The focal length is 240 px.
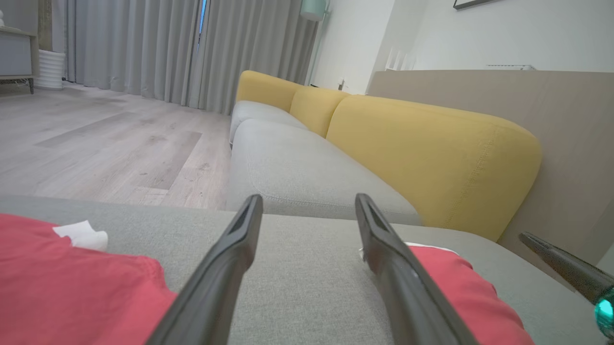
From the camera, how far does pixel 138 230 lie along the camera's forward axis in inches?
11.00

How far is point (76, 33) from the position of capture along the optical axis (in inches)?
98.07

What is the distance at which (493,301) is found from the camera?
0.226 m

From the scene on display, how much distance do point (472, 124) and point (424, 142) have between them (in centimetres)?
15.8

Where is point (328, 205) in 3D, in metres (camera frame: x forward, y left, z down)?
(0.609, -0.055, 0.057)

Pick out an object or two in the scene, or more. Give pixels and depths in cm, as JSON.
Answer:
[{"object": "crumpled garment", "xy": [72, 282], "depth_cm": 14.1}]

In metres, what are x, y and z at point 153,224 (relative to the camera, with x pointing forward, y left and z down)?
(0.298, 0.198, 0.053)

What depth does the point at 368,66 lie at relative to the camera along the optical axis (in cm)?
183.4

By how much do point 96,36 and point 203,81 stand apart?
122.8 centimetres

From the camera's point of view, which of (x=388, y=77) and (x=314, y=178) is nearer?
(x=314, y=178)

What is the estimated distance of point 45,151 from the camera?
1087 millimetres

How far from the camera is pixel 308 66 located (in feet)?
11.081

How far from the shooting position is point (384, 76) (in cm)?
165.8

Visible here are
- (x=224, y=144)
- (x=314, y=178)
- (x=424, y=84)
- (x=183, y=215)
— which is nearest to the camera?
(x=183, y=215)

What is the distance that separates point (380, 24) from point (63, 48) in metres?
3.424

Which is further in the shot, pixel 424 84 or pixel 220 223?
pixel 424 84

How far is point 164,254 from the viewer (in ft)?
0.822

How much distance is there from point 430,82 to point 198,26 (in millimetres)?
2933
